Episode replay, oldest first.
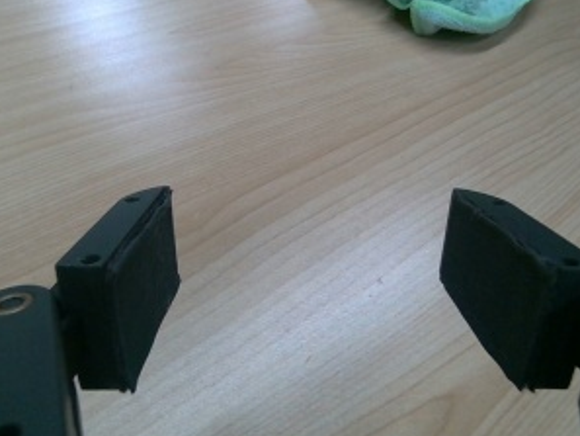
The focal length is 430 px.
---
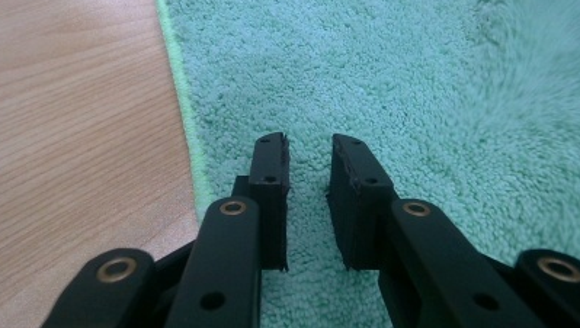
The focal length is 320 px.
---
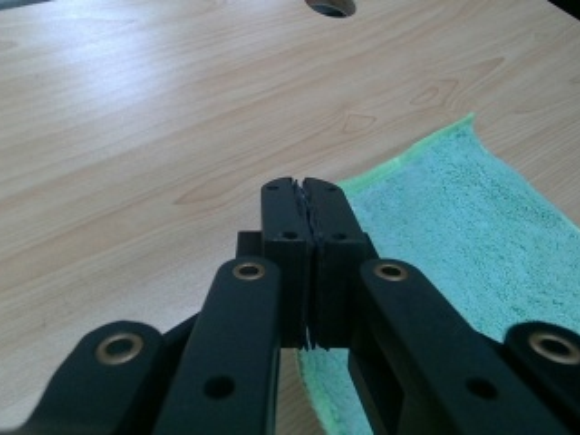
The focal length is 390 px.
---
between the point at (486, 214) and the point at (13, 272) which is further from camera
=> the point at (486, 214)
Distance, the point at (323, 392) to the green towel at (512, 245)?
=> around 14.9 centimetres
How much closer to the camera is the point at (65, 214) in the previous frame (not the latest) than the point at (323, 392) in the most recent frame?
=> 7.5 centimetres
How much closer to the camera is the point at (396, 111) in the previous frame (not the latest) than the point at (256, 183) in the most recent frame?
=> 11.1 centimetres
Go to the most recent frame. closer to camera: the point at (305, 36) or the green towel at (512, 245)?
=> the green towel at (512, 245)
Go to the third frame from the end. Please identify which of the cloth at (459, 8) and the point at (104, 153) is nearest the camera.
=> the point at (104, 153)
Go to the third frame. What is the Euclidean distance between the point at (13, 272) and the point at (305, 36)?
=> around 26.9 centimetres
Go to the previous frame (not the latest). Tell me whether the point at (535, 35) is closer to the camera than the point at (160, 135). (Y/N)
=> N
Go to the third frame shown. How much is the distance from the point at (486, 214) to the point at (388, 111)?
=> around 10.0 centimetres
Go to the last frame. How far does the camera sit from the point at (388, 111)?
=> around 29.3 centimetres
